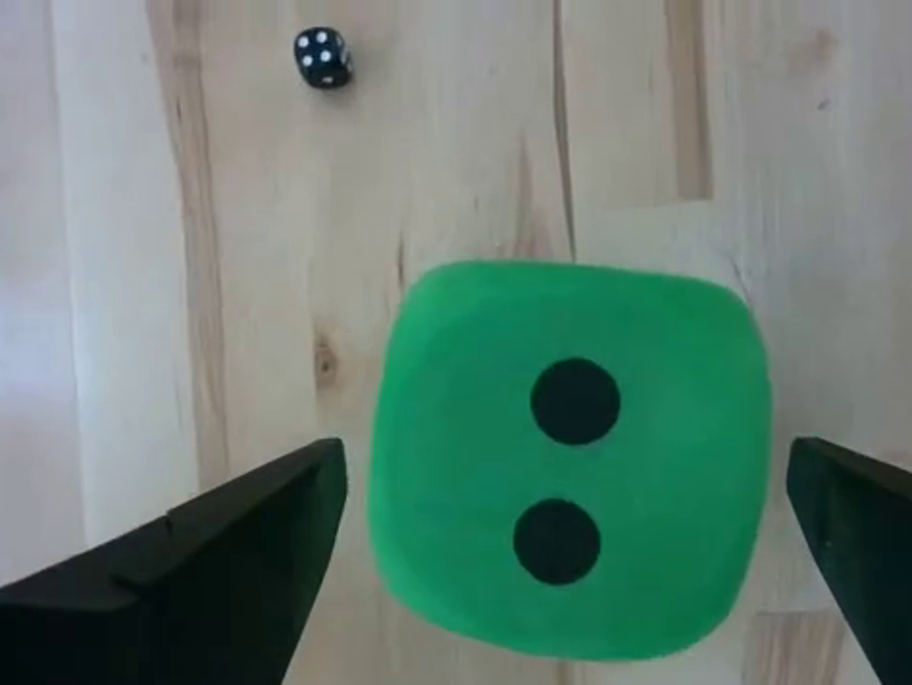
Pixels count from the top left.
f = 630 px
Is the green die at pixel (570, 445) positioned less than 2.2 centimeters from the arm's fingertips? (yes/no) yes
